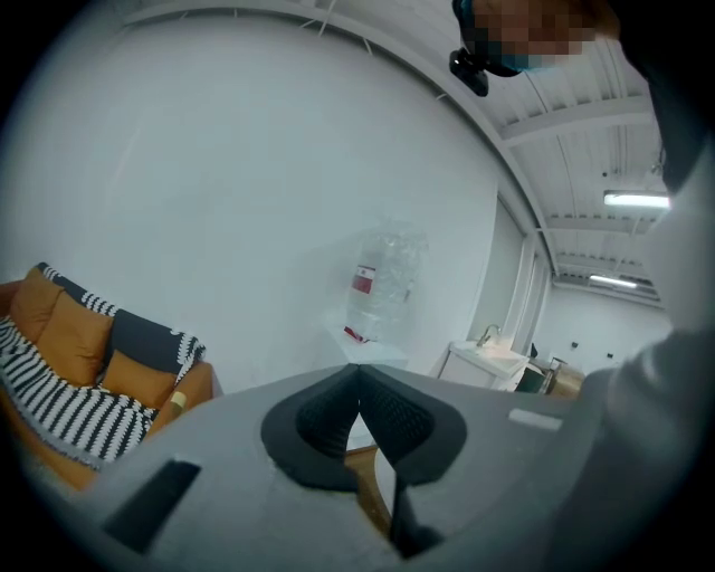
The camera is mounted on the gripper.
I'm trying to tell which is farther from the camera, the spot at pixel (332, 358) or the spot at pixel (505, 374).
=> The spot at pixel (505, 374).
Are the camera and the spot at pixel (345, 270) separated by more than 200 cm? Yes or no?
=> No.
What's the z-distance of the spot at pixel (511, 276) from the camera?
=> 204.8 cm.
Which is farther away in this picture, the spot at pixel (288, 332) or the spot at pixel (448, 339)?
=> The spot at pixel (448, 339).
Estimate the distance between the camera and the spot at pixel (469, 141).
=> 108.2 cm.
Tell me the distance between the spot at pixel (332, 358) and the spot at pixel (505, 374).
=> 115.2 cm.
